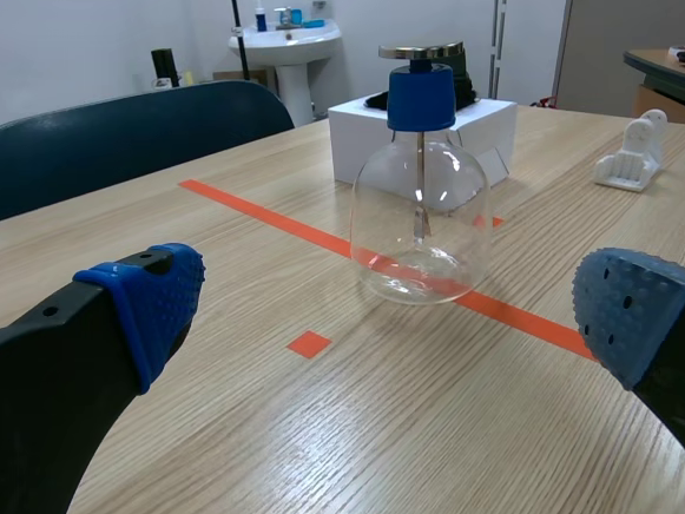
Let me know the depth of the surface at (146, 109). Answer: I'd estimate 60.9 centimetres.
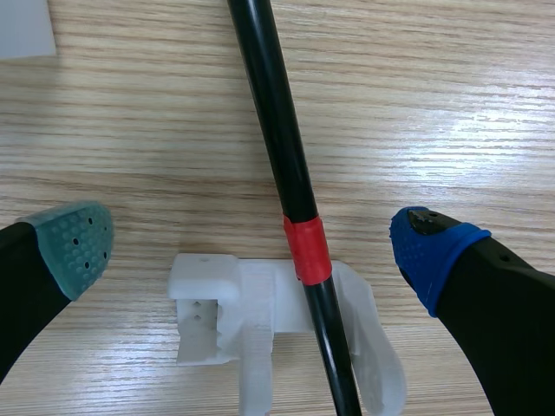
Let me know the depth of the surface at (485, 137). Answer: I'd estimate 13.9 centimetres.
